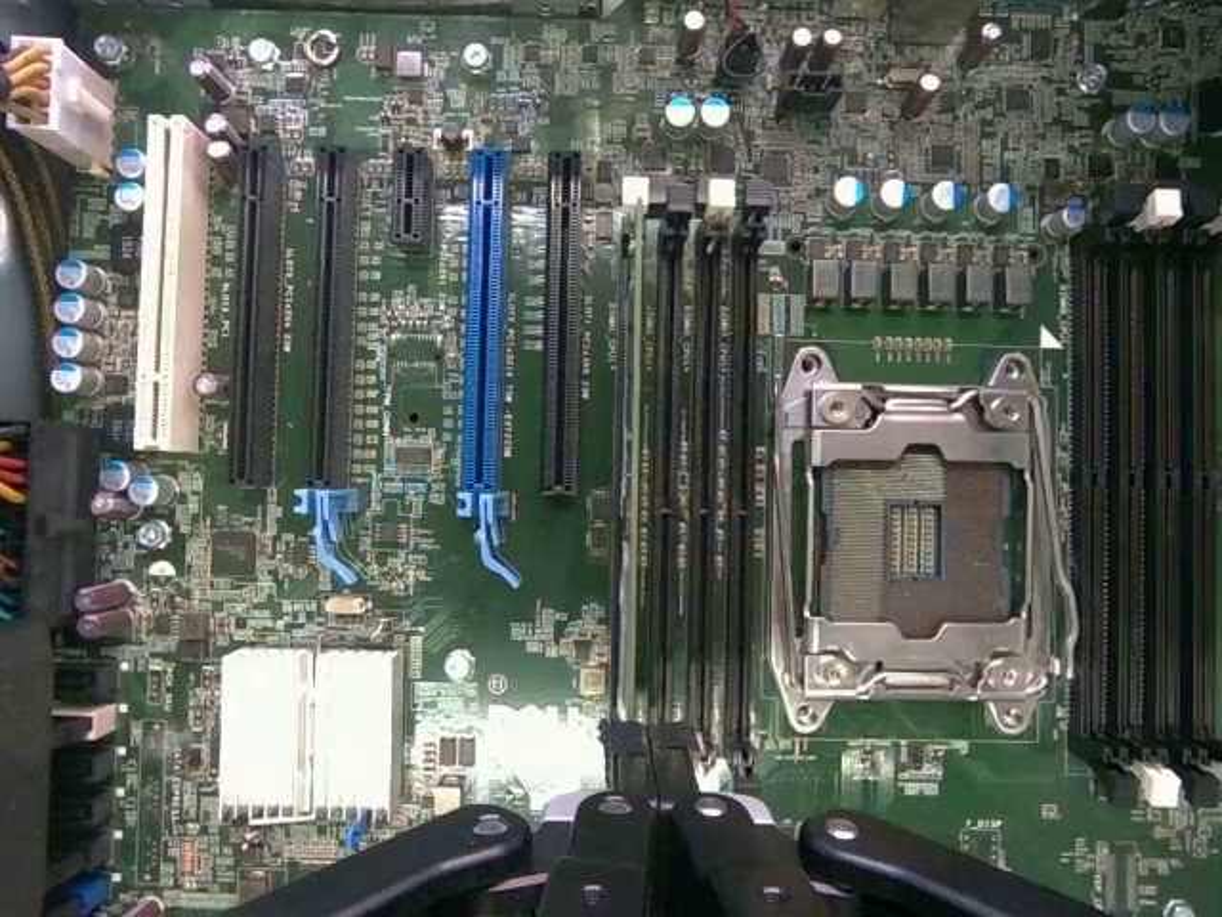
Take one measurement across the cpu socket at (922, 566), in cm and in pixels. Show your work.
Actual span: about 8.3 cm
Endpoints: (921, 697), (924, 386)
Span in pixels = sqrt((924 - 921)^2 + (697 - 386)^2) = 311 px
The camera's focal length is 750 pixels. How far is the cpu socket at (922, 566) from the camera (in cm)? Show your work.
Distance = focal length * actual span / span in pixels = 750 * 8.3 / 311 = 20.0 cm
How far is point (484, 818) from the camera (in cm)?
9.1
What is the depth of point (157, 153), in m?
0.190
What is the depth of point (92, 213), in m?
0.203
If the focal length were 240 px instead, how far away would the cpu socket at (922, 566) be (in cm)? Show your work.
Distance = focal length * actual span / span in pixels = 240 * 8.3 / 311 = 6.4 cm
